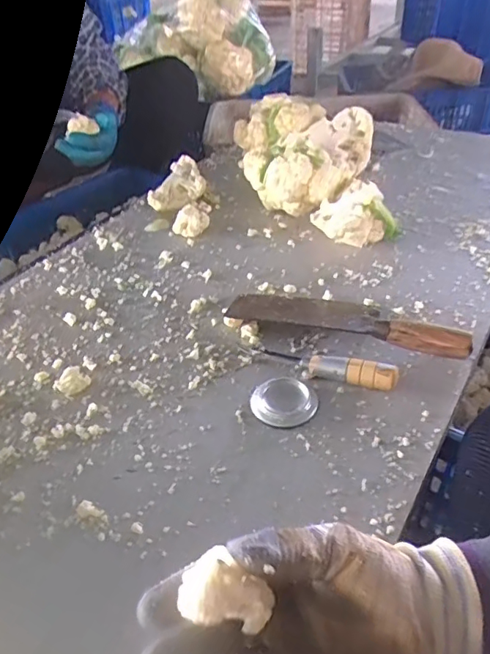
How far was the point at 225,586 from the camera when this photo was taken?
0.729 ft

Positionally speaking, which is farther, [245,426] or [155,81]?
[155,81]

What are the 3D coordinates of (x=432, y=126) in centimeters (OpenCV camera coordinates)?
(38.7, -41.2, 110.2)

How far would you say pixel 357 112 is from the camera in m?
0.85

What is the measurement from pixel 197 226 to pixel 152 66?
0.66m

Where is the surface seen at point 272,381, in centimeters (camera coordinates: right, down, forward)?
(2.7, 5.4, 51.4)

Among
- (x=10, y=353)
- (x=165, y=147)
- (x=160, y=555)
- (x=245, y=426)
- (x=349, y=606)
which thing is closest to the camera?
(x=349, y=606)

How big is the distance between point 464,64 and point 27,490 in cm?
139.7

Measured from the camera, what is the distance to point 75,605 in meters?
0.36

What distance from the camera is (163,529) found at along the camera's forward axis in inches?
16.13

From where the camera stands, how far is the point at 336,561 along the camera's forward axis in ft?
0.77

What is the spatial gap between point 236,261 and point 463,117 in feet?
3.56

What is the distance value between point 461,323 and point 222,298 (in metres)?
0.28

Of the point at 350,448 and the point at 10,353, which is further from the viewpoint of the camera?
the point at 10,353

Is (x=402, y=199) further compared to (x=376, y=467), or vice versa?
(x=402, y=199)

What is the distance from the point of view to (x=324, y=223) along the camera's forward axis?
0.73m

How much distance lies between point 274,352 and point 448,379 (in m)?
0.18

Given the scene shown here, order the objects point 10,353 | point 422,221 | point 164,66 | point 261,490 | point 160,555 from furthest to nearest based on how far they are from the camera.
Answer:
point 164,66, point 422,221, point 10,353, point 261,490, point 160,555

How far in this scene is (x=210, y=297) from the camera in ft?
2.16

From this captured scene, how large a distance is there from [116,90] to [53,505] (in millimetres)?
866

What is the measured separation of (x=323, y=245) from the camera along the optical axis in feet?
2.44

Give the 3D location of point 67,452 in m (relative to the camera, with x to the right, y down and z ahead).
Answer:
(-0.164, 0.116, 0.480)

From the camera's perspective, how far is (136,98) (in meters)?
1.30
